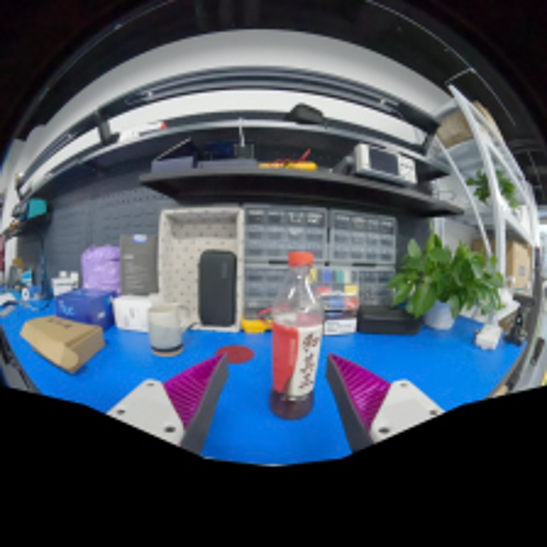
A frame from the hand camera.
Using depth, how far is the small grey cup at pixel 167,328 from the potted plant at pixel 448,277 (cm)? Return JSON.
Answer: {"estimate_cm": 76.5}
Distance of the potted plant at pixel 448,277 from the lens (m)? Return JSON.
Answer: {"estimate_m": 0.488}
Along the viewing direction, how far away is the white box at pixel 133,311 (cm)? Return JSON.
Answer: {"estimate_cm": 50.0}
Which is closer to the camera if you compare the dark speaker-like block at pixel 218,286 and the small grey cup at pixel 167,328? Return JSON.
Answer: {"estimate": "small grey cup"}
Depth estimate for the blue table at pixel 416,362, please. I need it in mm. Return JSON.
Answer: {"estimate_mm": 378}
